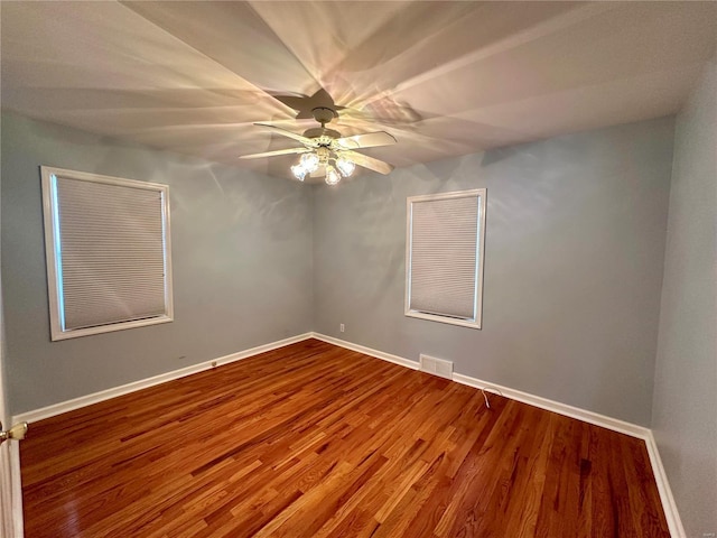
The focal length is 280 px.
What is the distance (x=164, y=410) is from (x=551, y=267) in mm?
3649

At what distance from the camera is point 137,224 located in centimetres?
272

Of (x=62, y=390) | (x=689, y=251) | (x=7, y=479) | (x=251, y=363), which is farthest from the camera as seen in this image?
(x=251, y=363)

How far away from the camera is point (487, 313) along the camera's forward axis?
2816 millimetres

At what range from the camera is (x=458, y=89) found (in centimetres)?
170

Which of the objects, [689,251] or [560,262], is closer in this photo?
[689,251]

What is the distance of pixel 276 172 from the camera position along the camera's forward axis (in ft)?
11.9

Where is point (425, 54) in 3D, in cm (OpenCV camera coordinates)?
(34, -109, 141)

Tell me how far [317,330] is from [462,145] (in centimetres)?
326

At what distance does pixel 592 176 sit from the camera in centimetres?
226

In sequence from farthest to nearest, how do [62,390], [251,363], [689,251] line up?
[251,363] → [62,390] → [689,251]

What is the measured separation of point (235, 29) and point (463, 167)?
235 cm

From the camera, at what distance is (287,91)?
1718 mm

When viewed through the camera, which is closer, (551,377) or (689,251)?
(689,251)

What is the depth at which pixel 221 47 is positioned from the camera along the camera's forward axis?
136 centimetres

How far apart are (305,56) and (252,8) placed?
1.06 feet

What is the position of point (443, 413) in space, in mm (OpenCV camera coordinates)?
(749, 1275, 2461)

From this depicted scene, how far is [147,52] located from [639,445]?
401cm

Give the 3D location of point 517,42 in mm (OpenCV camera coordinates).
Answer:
(754, -1079, 1321)

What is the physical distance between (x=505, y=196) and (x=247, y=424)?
3.08 m

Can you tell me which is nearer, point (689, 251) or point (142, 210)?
point (689, 251)

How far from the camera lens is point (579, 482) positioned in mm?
1729

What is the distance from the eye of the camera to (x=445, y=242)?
122 inches
